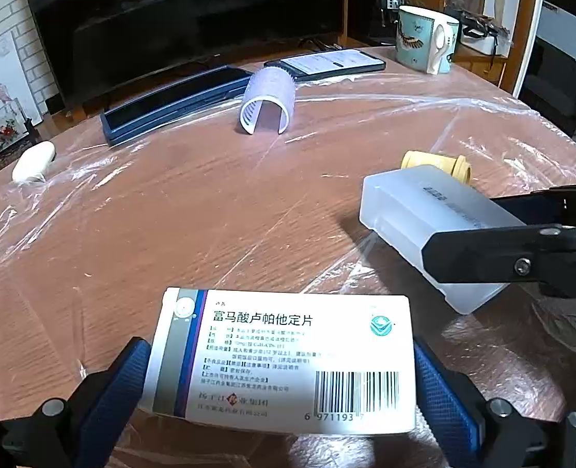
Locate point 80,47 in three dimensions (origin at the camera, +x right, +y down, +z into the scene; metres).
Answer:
(-0.705, -0.673, 0.790)

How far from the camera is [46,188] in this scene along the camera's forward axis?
22.1cm

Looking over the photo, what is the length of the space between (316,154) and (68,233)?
0.19m

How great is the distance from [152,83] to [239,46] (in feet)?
1.26

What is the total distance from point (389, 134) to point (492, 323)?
6.74 inches

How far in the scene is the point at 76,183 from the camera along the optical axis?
8.72 inches

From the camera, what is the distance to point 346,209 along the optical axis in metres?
0.19

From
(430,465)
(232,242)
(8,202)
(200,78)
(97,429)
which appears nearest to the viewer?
(97,429)

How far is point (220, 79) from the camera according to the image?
0.29 meters

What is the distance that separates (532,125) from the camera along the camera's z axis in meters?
0.28

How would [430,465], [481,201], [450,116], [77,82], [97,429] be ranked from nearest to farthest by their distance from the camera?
[97,429] → [430,465] → [481,201] → [450,116] → [77,82]

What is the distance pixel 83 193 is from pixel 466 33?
7.663ft

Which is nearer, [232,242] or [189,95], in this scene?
[232,242]

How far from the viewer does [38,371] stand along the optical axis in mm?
122

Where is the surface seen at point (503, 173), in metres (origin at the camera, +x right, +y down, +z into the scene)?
(0.181, -0.054, 0.219)

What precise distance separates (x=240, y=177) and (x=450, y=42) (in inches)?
13.14

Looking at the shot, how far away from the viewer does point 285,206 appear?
0.638 ft

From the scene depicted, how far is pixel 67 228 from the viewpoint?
0.621 ft

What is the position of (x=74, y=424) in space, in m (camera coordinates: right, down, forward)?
(-0.054, 0.048, 0.056)

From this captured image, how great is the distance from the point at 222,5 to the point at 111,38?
1.399ft

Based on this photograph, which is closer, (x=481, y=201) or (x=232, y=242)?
(x=481, y=201)

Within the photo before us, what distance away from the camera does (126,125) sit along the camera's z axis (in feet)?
0.80
